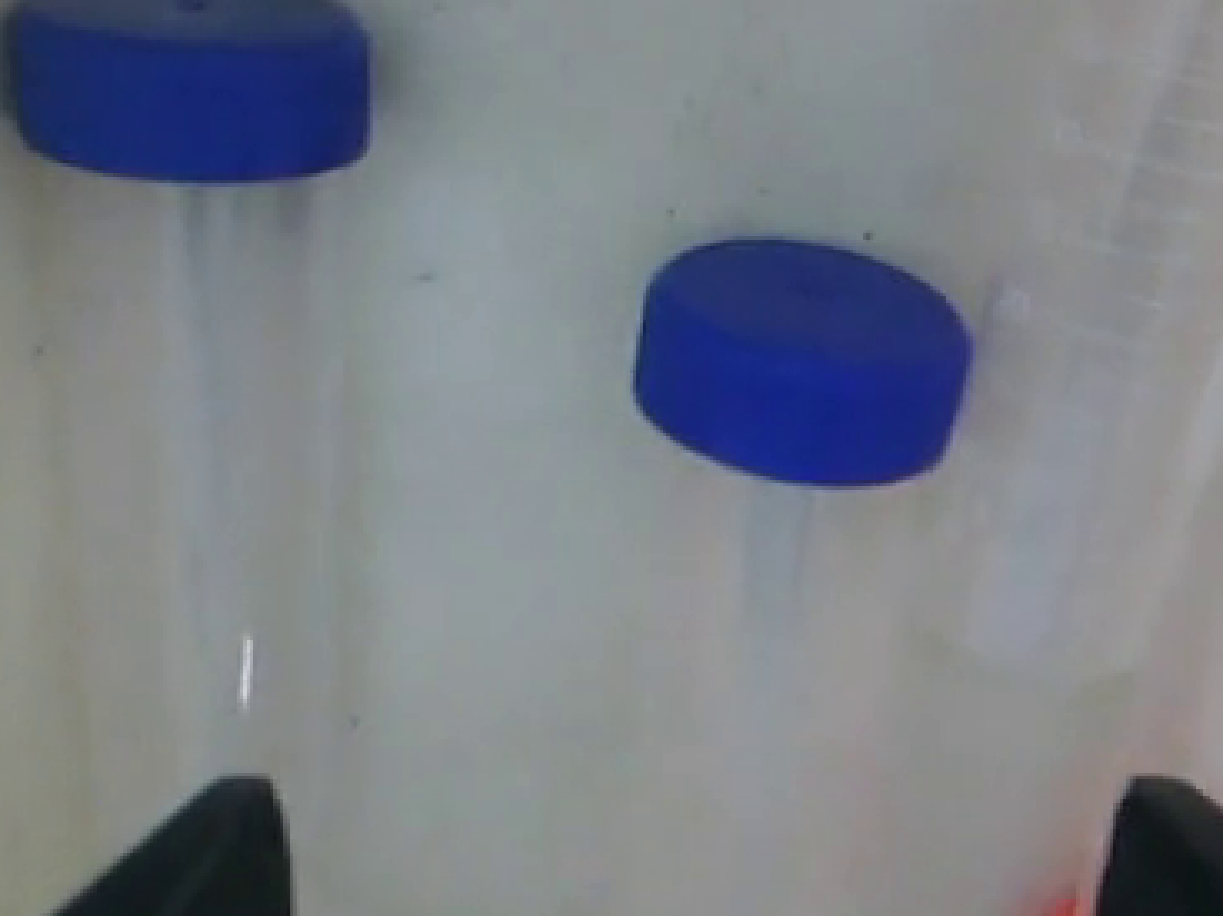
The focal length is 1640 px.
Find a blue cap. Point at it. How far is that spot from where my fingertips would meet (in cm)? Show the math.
Where the fingertips would meet: pixel (704, 899), depth ≈ 12.0 cm
Blue cap: pixel (801, 364), depth ≈ 16.0 cm
Forward = object depth - fingertip depth = 16.0 - 12.0 = 4.0 cm
Right of the fingertips ≈ 0.9 cm
Down from the fingertips ≈ -4.1 cm
Straight-line distance = √(forward² + right² + down²) = √(4.0² + 0.9² + (-4.1)²) = 5.8 cm
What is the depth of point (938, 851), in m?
0.216
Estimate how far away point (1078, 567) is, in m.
0.198
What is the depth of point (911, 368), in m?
0.163
